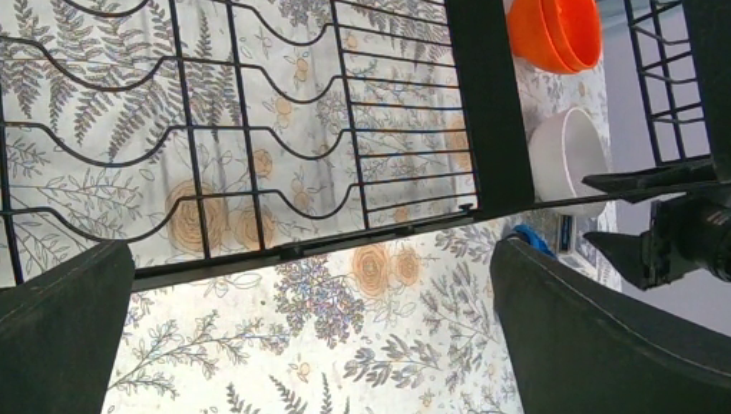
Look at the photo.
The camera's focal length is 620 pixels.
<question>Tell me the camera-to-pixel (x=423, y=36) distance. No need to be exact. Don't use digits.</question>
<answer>twenty-one inches</answer>
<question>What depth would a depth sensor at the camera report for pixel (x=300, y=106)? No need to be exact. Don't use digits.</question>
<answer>sixteen inches</answer>
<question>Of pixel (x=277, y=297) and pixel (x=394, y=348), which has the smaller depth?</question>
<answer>pixel (x=277, y=297)</answer>
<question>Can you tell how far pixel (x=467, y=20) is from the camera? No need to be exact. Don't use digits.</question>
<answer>twenty inches</answer>
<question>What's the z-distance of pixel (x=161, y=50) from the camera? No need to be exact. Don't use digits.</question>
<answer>thirteen inches</answer>
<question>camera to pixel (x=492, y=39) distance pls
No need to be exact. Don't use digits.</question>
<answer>nineteen inches</answer>
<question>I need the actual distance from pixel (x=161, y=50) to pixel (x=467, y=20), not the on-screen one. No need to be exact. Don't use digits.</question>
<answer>eleven inches</answer>
